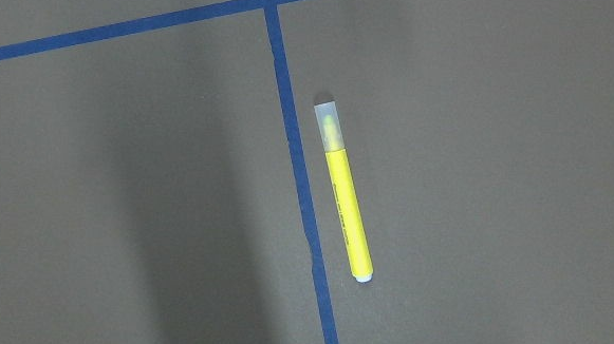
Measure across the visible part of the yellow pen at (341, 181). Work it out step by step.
Real size ≈ 13.4 cm
Opposite edges: (324, 104), (365, 282)
Apparent size = sqrt((365 - 324)^2 + (282 - 104)^2) = 183 px
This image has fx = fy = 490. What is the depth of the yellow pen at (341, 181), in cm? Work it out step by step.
Depth = focal length * real size / apparent size = 490 * 13.4 / 183 = 35.9 cm
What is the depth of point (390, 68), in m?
0.363
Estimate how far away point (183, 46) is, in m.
0.370
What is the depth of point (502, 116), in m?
0.360
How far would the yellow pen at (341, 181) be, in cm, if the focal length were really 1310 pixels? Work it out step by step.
Depth = focal length * real size / apparent size = 1310 * 13.4 / 183 = 95.9 cm
